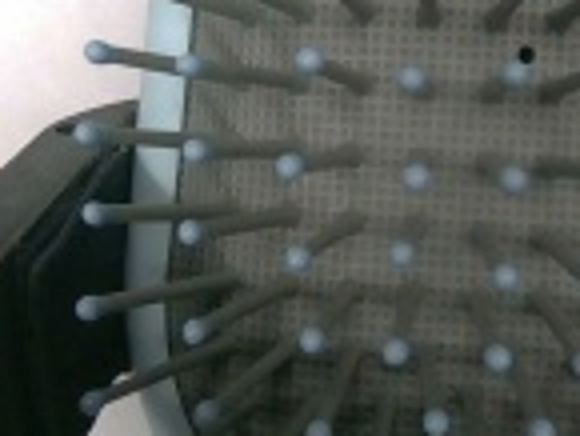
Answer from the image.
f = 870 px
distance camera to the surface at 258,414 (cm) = 8.2
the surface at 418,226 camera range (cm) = 7.8
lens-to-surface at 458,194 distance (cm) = 7.8
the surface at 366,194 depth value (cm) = 7.9
